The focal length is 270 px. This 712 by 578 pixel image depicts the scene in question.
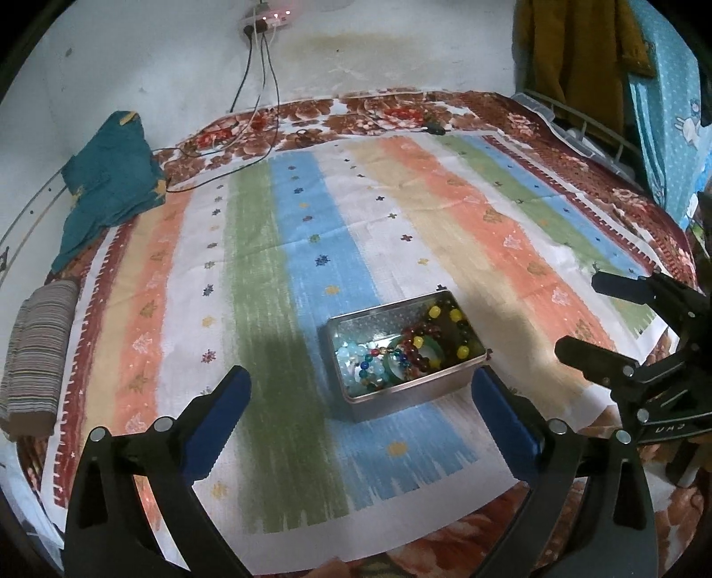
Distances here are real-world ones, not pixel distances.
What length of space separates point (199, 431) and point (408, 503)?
8.60 inches

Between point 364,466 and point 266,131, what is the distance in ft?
3.178

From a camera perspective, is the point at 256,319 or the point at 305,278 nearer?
the point at 256,319

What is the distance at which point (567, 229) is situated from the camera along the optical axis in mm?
467

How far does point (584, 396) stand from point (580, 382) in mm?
23

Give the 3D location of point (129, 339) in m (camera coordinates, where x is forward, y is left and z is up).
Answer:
(0.322, 0.376, -0.074)

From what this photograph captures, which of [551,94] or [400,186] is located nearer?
[400,186]

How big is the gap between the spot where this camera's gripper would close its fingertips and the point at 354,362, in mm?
178

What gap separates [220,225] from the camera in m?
0.489

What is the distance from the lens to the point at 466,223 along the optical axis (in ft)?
1.518

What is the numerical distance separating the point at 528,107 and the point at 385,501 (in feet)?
4.814

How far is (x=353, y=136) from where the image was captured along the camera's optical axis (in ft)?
2.449

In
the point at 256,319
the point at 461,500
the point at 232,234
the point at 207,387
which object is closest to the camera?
the point at 461,500

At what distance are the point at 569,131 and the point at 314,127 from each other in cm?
109.9

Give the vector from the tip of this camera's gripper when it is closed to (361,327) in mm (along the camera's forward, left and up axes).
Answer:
(167, -1, -2)

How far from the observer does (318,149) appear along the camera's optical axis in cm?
69.5

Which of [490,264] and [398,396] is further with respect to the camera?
[490,264]

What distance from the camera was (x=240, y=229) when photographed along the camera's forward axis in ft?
1.564

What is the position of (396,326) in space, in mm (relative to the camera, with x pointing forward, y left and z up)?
(314, -42, -39)

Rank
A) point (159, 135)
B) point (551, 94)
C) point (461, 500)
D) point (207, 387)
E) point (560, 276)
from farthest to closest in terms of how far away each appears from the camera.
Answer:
point (551, 94) > point (159, 135) > point (560, 276) > point (207, 387) > point (461, 500)

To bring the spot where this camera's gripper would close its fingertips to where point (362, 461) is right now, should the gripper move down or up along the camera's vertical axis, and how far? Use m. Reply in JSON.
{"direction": "down", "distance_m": 0.129}

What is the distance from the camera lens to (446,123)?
0.816m

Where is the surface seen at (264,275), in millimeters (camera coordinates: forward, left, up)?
(400, 148, 27)

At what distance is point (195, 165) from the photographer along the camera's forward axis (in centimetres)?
68.4

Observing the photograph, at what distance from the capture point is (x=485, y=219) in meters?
0.472

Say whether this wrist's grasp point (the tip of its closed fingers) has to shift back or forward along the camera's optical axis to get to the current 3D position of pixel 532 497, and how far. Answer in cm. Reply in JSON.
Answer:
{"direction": "back", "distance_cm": 8.7}

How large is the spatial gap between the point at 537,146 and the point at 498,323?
36.22 inches
